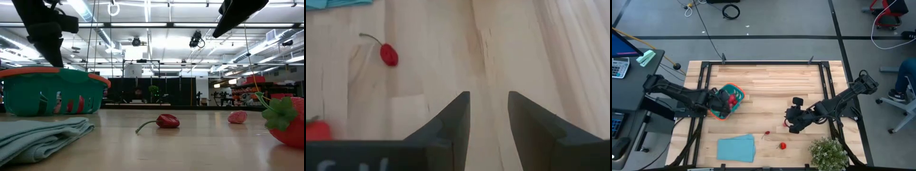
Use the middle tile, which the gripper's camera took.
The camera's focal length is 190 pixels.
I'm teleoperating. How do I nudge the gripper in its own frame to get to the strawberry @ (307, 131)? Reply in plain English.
Getting the fingertips onto the strawberry @ (307, 131) requires moving 18.5 cm left, 8.2 cm down and 6.8 cm forward.

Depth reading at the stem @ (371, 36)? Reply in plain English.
The image puts the stem @ (371, 36) at a depth of 27.6 cm.

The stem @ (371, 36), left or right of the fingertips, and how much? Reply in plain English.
The left/right gap between the gripper fingers and the stem @ (371, 36) measures 15.7 cm left.

